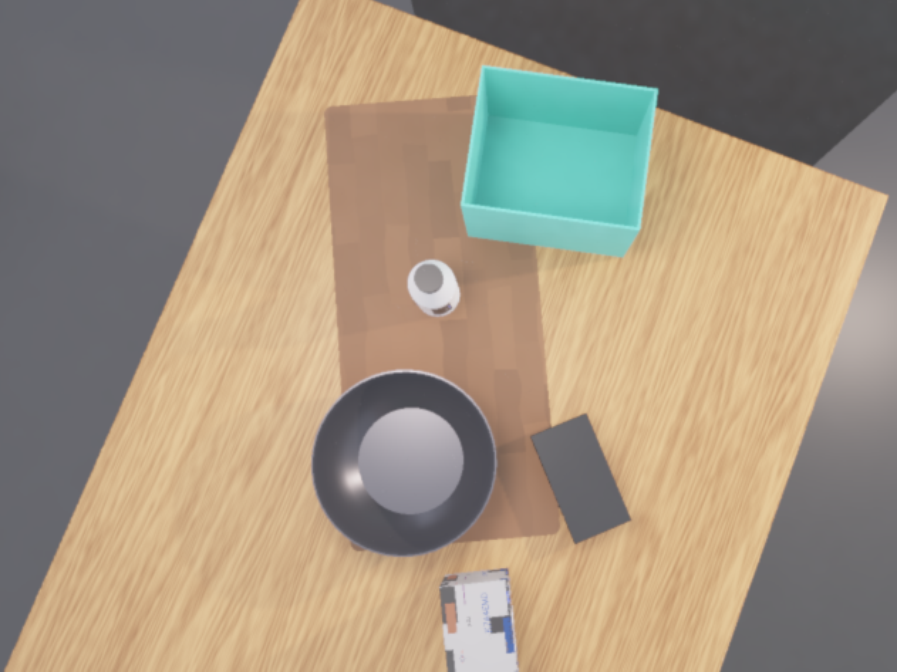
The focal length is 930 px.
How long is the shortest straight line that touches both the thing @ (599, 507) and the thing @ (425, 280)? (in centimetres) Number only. 17
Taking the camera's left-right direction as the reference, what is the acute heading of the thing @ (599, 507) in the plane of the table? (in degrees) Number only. 68
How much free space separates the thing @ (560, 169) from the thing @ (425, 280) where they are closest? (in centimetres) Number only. 5
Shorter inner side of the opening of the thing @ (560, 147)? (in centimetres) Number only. 14
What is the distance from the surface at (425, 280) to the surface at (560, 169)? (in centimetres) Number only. 24
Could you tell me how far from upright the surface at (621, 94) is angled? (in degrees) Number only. 1
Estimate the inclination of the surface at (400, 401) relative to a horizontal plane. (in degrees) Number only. 39
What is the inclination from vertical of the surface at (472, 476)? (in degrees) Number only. 47
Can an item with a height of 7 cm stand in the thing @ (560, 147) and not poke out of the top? Yes
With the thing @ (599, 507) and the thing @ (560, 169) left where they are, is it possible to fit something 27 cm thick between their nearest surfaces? No
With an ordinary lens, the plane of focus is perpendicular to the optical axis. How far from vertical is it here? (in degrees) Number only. 83
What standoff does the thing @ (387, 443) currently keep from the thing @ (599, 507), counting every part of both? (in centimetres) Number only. 5
